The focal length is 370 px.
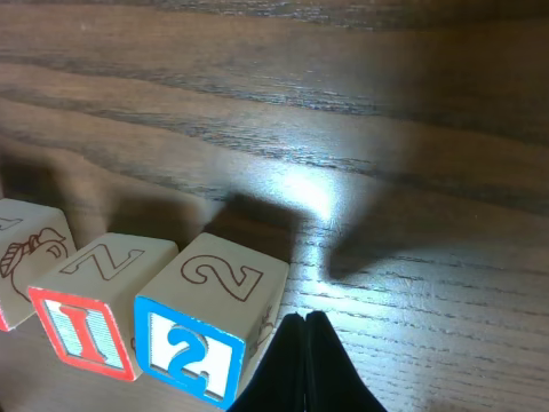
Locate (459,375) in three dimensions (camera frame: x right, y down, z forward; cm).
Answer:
(5.2, 4.7, 10.0)

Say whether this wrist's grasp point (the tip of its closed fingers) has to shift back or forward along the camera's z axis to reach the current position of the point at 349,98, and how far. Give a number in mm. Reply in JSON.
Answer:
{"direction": "back", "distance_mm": 17}

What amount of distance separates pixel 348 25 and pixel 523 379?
9.8 centimetres

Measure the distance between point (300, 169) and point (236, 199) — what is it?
0.02 m

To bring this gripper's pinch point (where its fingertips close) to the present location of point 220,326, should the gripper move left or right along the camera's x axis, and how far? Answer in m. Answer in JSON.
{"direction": "left", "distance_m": 0.018}

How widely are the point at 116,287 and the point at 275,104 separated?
0.06m

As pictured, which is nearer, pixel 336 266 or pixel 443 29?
pixel 443 29

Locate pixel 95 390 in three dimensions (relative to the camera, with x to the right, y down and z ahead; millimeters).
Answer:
(-86, 89, 185)

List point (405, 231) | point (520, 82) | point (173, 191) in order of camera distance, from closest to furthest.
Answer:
point (520, 82), point (405, 231), point (173, 191)

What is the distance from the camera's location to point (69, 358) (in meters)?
0.11

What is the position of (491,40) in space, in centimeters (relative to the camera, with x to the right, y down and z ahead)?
(3.9, -3.0, 6.4)

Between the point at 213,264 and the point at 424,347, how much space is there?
0.204 ft

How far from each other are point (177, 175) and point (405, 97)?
6.3 cm

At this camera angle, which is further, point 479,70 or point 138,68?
point 138,68

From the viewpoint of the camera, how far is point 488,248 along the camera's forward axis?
0.08 meters

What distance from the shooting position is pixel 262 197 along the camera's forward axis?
0.10m

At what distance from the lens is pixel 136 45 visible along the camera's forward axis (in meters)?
0.09

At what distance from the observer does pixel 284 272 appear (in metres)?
0.10

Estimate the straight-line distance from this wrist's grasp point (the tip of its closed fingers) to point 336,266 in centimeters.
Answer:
2.1

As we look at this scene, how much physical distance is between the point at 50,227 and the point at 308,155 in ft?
0.31

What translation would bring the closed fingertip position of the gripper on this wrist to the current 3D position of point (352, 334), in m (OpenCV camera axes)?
(0.017, 0.003, 0.012)

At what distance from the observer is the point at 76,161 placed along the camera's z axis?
11.7 cm

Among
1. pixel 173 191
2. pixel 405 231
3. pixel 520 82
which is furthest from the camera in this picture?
pixel 173 191

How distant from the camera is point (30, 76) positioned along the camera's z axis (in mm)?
109

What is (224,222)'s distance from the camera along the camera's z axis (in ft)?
0.35

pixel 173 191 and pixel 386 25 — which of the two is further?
pixel 173 191

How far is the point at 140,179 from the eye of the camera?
0.11 meters
